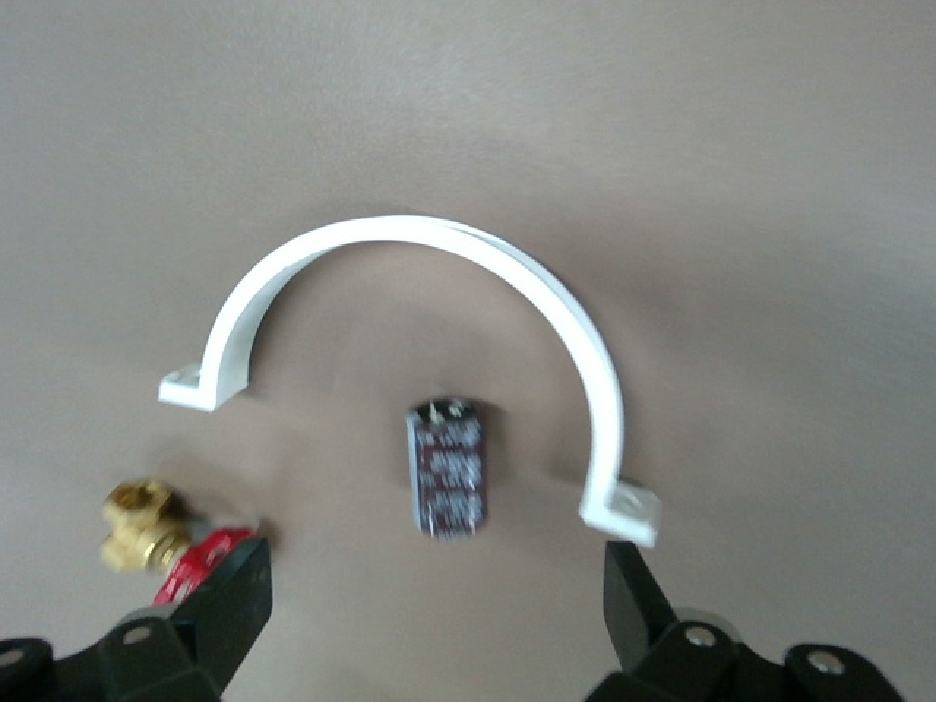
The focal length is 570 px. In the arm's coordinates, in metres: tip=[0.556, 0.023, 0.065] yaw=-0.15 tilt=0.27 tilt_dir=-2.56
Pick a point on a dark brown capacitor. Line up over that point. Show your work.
Dark brown capacitor: pixel (443, 427)
Spot straight below the gripper: (470, 493)
Error right in the picture: about -0.009 m
Error up in the picture: about 0.025 m
Picture right, in the arm's axes = (cos(yaw), sin(yaw)) = (cos(-0.15), sin(-0.15)) = (0.989, -0.149)
Picture up, in the arm's axes = (-sin(yaw), cos(yaw)) = (0.149, 0.989)
Move = error right * picture right + error up * picture up = -0.009 * (0.989, -0.149) + 0.025 * (0.149, 0.989) = (-0.005, 0.026) m
Goal = tip + move = (0.556, 0.023) + (-0.005, 0.026) = (0.551, 0.049) m
Length of the move = sqrt((-0.005)^2 + 0.026^2) = 0.026 m
Lined up before moving (within 0.02 m)? 0.026 >= 0.02, so no
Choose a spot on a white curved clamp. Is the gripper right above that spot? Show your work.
White curved clamp: pixel (622, 511)
Spot straight below the gripper: (470, 493)
Error right in the picture: about 0.054 m
Error up in the picture: about -0.004 m
Picture right, in the arm's axes = (cos(yaw), sin(yaw)) = (cos(-0.15), sin(-0.15)) = (0.989, -0.149)
Picture up, in the arm's axes = (-sin(yaw), cos(yaw)) = (0.149, 0.989)
Move = error right * picture right + error up * picture up = 0.054 * (0.989, -0.149) + (-0.004) * (0.149, 0.989) = (0.053, -0.012) m
Goal = tip + move = (0.556, 0.023) + (0.053, -0.012) = (0.609, 0.011) m
Length of the move = sqrt(0.053^2 + (-0.012)^2) = 0.054 m
Lined up (within 0.02 m)? 0.054 >= 0.02, so no
